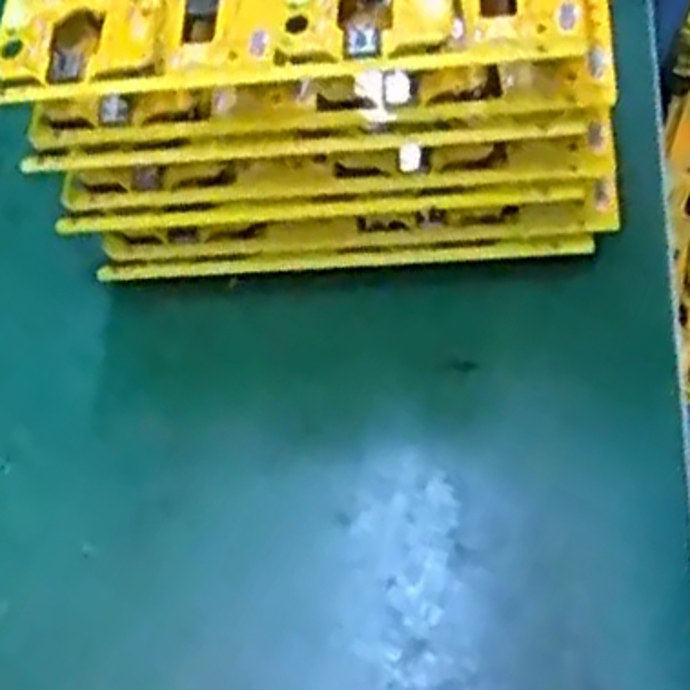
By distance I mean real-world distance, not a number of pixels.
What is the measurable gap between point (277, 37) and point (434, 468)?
123 mm

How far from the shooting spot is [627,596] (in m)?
0.338

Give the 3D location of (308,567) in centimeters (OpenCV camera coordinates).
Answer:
(-0.9, 5.7, 34.8)

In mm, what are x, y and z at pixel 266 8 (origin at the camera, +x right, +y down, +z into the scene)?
(-19, -80, 312)

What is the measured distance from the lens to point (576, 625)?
33.5 cm

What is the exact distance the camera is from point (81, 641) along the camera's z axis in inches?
13.55

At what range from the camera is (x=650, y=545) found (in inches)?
13.59

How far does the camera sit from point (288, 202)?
34.9cm

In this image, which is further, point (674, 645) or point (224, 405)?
point (224, 405)

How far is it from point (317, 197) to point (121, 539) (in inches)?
4.12

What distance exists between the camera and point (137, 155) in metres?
0.329

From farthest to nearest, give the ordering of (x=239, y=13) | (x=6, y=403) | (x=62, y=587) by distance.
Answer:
(x=6, y=403), (x=62, y=587), (x=239, y=13)

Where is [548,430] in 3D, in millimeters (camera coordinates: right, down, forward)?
(54, 23, 361)

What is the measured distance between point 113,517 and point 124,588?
0.021 metres

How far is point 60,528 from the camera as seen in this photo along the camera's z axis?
362 millimetres

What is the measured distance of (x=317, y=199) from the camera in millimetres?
348

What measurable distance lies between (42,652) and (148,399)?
0.074m

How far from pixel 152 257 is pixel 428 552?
0.113 metres

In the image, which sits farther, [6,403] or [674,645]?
[6,403]

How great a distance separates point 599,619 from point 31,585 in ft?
0.479

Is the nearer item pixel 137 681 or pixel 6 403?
pixel 137 681

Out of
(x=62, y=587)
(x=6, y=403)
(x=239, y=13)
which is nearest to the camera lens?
(x=239, y=13)

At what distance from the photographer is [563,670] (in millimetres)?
330
